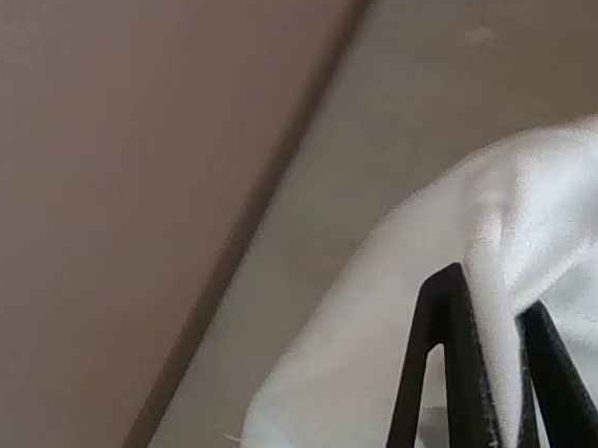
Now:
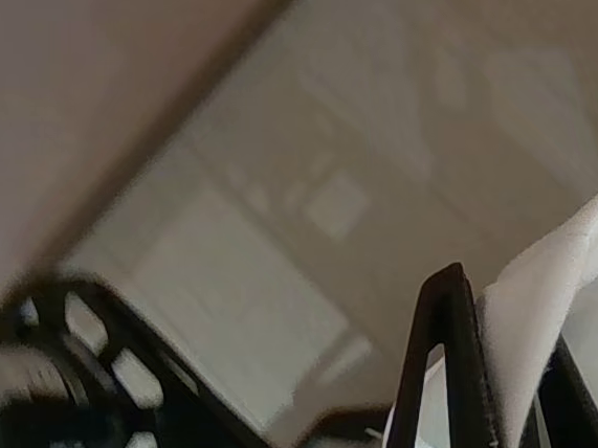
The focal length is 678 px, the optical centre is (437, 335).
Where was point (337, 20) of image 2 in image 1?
[229, 346]
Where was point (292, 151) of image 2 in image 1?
out of view
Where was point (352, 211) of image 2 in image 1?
out of view
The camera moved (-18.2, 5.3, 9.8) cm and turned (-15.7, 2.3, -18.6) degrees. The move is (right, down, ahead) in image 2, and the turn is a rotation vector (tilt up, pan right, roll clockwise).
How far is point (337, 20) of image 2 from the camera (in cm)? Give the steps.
Match in image 1: (229, 346)
Lens distortion: small
Without the rotation = (229, 346) rotated by (15.7, -2.3, 18.6) degrees = (227, 81)
Disparity in x = 227 - 337 = -110 px
Pixels from centre = 227 - 437 = -210 px
Depth = (focal length · move right - pixels from centre · move ahead) / disparity = (678 · (-18.2) - (-210) · 9.8) / (-110) = (-12339.6 - (-2058)) / (-110) = -10281.6 / (-110) = 93.5 cm
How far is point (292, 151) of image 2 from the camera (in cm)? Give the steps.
Match in image 1: out of view, so can't triangulate
Depth by eye ≈ 97.0 cm
